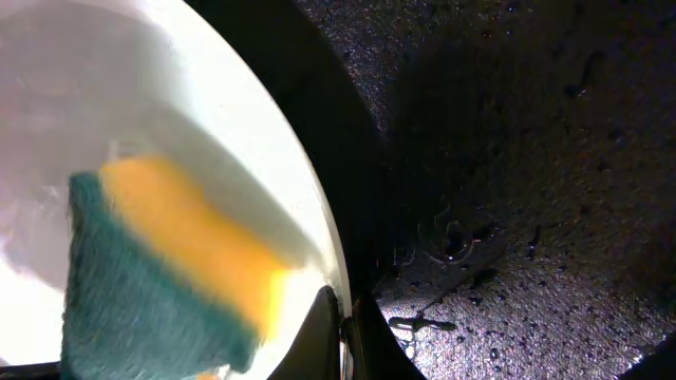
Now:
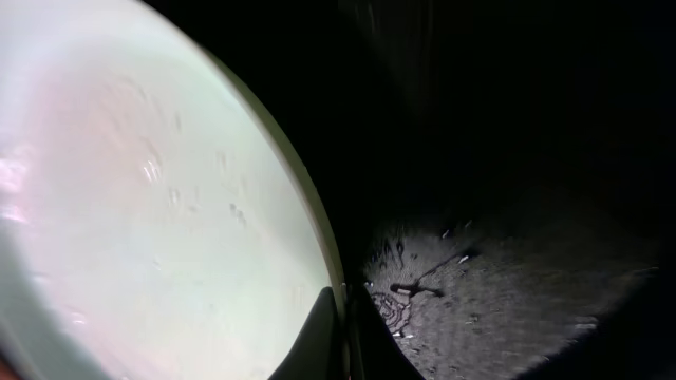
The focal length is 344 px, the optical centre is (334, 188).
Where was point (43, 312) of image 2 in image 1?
out of view
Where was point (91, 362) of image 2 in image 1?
out of view
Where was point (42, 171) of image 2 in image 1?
out of view
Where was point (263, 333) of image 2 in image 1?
out of view
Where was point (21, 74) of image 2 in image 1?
out of view
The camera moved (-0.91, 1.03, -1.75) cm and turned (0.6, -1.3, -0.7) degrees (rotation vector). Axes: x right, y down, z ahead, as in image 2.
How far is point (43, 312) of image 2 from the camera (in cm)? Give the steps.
Match in image 1: out of view, so can't triangulate
Estimated depth: about 13.7 cm
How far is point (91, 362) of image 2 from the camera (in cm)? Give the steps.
Match in image 1: out of view, so can't triangulate
Estimated depth: about 13.8 cm
